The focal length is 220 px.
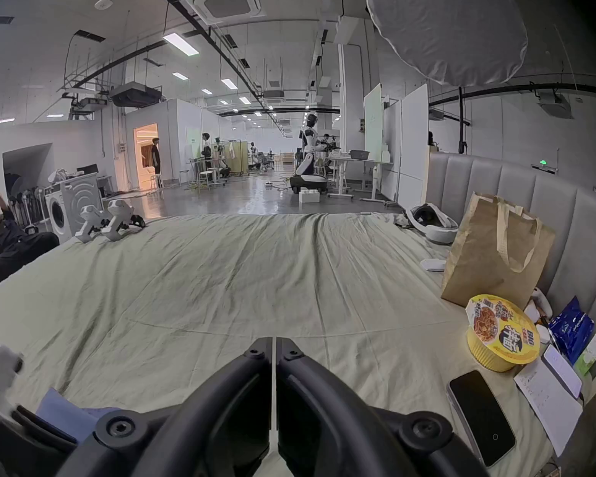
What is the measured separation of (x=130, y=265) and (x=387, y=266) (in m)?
0.765

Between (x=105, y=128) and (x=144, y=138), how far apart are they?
1.508 metres

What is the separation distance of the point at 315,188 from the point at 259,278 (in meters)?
3.712

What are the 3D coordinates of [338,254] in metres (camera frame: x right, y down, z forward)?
(0.121, 0.046, 0.643)

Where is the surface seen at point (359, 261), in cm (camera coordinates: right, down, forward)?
(17.5, 6.2, 60.4)

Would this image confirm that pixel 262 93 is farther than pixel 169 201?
Yes

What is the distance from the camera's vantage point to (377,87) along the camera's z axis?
3083 mm

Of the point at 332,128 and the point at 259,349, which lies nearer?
the point at 259,349

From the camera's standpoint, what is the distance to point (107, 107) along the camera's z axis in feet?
14.466

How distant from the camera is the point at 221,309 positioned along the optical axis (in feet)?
1.291

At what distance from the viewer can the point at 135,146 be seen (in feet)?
18.293

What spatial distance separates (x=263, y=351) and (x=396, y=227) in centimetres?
91.6

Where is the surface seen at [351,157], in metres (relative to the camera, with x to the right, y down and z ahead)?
(0.962, -1.428, 3.639)

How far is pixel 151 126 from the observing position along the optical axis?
558.7cm

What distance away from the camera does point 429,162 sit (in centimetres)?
96.9

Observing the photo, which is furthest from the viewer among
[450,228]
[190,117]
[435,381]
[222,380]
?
[190,117]

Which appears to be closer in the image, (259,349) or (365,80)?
(259,349)

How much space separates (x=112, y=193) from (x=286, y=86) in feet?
22.657

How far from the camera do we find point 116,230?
0.753 metres

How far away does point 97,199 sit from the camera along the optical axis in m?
1.908

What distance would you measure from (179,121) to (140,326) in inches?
297.17

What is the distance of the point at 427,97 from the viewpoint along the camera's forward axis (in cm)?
195.3

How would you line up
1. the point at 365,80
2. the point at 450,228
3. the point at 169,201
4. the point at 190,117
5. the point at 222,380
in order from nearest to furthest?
the point at 222,380 < the point at 450,228 < the point at 169,201 < the point at 365,80 < the point at 190,117
